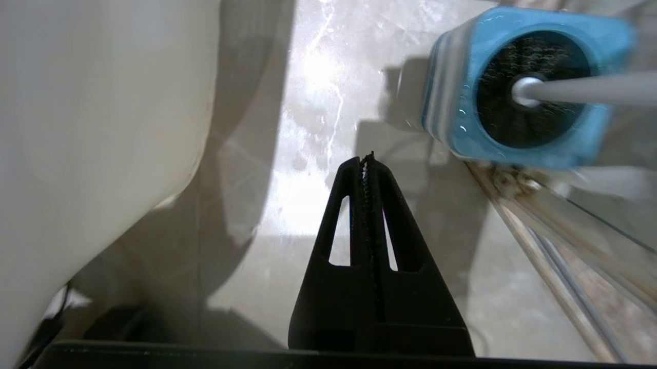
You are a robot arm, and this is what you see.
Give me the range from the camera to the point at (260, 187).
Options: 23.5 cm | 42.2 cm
42.2 cm
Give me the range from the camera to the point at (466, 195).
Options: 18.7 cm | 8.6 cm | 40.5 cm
40.5 cm
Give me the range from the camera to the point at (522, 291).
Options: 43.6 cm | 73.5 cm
43.6 cm
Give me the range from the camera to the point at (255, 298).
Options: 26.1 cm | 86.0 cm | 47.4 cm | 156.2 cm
47.4 cm
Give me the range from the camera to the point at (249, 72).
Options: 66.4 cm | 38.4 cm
38.4 cm
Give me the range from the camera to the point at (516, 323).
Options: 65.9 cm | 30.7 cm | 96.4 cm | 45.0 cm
45.0 cm
